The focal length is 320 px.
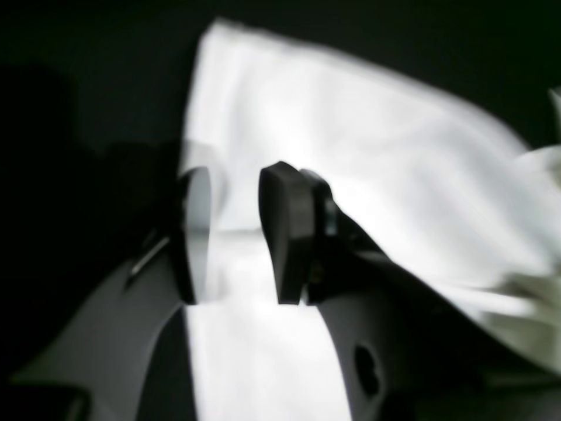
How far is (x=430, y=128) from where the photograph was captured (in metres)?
0.237

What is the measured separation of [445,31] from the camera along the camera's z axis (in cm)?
26.2

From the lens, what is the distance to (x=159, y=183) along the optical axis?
15.8cm

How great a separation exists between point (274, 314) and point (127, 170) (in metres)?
0.107

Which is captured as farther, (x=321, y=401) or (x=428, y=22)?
(x=428, y=22)

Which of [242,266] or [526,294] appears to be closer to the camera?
[242,266]

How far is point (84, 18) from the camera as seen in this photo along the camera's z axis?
0.157 m

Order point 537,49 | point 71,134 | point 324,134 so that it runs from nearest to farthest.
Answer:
point 71,134 < point 324,134 < point 537,49

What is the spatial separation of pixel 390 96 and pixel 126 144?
6.91 inches

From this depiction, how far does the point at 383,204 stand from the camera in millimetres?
210

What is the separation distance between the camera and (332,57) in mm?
215

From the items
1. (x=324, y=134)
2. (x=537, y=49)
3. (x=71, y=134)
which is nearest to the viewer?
(x=71, y=134)

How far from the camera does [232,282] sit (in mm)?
164

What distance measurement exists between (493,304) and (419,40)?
0.199m

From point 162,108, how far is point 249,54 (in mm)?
64

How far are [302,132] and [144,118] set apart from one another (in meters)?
0.091

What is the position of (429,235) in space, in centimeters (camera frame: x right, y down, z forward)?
(9.7, 1.7, 22.0)

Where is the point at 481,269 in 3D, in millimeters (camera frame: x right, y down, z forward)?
(139, 41, 233)

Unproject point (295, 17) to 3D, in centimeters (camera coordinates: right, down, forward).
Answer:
(0.9, -12.6, 20.9)

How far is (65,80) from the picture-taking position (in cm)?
14.9

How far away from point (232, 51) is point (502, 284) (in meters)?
0.241

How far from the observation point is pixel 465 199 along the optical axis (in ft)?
0.779

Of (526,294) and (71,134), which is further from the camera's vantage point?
(526,294)
